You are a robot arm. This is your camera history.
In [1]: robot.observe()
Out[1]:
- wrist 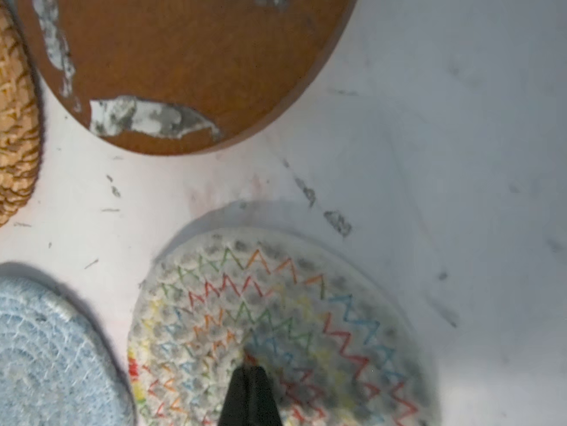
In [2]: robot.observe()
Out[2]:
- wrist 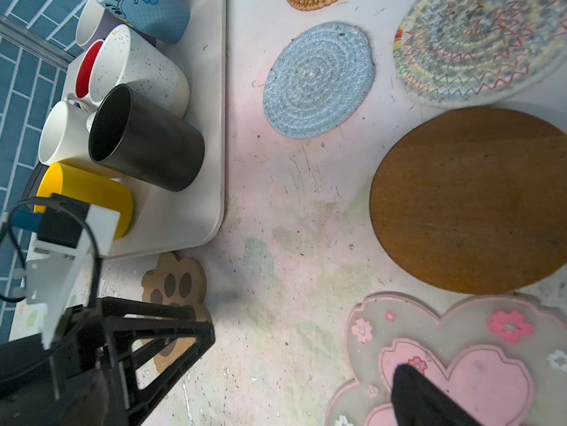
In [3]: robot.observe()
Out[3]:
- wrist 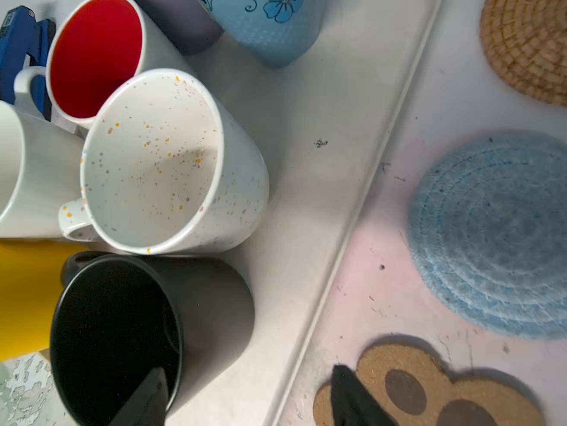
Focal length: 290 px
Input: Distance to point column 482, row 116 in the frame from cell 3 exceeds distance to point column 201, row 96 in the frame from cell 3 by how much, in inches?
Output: 2.2 inches farther.
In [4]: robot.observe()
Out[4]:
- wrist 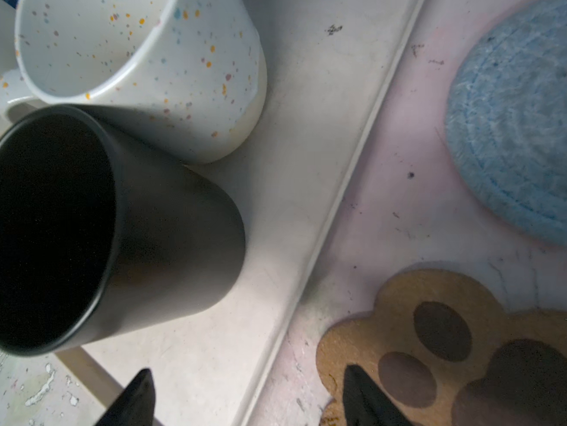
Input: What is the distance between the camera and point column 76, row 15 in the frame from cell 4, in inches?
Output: It's about 5.1 inches away.
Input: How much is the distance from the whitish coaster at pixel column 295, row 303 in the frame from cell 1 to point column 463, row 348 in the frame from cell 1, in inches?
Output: 1.9 inches
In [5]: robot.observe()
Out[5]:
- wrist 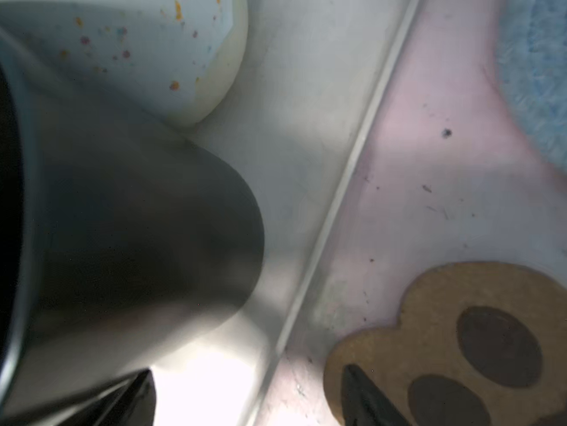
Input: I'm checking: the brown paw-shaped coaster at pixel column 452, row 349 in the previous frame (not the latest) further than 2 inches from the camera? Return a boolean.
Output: True
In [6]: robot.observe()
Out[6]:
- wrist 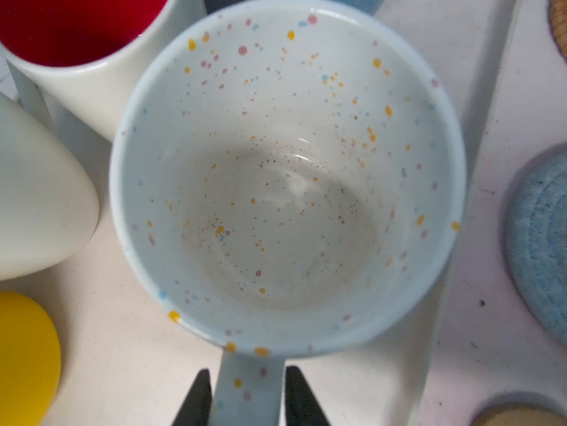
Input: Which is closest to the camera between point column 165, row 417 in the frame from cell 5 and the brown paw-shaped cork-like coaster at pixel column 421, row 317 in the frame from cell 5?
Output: The brown paw-shaped cork-like coaster at pixel column 421, row 317 in the frame from cell 5 sits closer.
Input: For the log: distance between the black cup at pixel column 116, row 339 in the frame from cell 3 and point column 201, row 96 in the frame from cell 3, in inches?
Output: About 5.8 inches, straight-line.
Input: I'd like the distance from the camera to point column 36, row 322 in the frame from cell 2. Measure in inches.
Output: The camera is 19.5 inches from point column 36, row 322 in the frame from cell 2.
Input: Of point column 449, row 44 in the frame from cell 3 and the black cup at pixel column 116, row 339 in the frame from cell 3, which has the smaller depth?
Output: The black cup at pixel column 116, row 339 in the frame from cell 3 is the nearer one.
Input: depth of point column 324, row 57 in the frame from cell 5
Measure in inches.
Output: Point column 324, row 57 in the frame from cell 5 sits about 5.0 inches away.
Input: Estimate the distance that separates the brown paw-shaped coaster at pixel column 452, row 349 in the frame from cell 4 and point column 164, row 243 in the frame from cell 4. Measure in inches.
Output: roughly 5.1 inches
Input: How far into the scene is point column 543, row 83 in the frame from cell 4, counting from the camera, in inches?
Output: Somewhere near 5.6 inches.
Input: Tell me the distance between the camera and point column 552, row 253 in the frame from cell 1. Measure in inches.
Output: 3.2 inches.
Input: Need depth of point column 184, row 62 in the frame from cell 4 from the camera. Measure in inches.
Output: About 3.9 inches.
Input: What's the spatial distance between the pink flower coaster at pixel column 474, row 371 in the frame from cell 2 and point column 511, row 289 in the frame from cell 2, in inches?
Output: The distance is about 1.9 inches.
